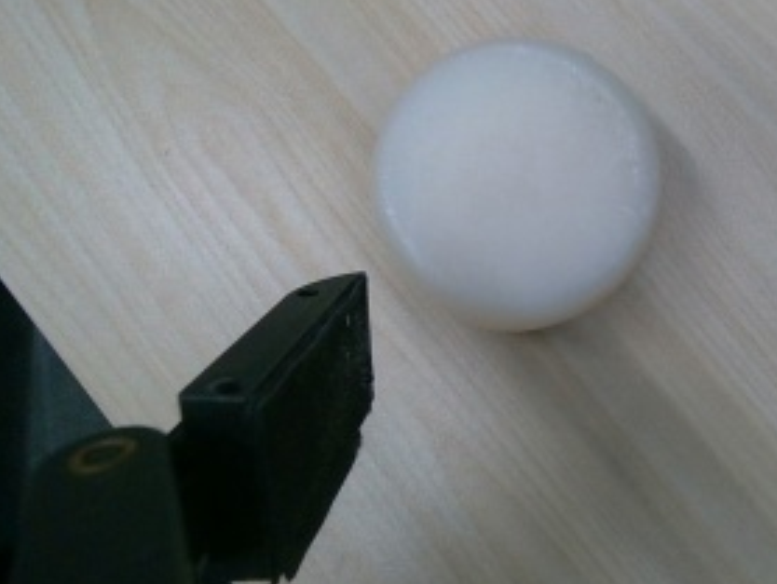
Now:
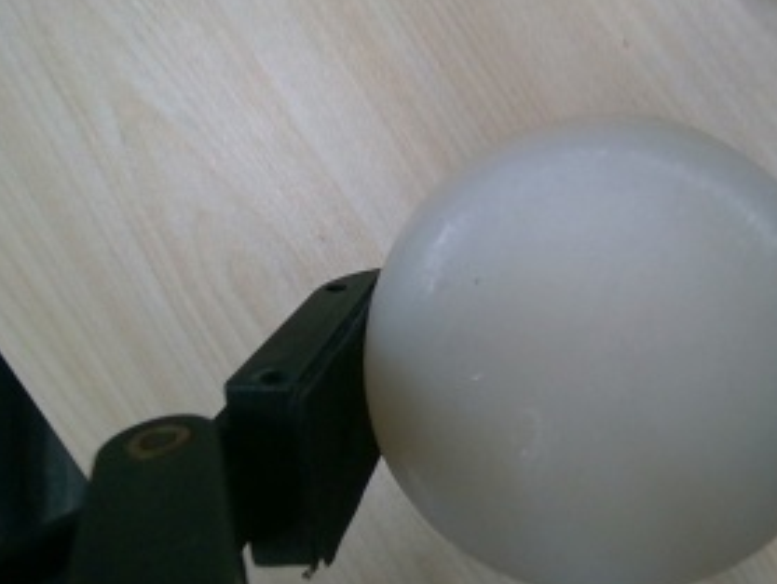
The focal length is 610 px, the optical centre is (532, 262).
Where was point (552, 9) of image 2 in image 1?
out of view
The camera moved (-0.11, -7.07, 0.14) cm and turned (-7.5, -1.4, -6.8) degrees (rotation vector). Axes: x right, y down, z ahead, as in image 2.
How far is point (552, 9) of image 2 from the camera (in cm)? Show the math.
Match in image 1: out of view, so can't triangulate
Depth by eye ≈ 15.5 cm
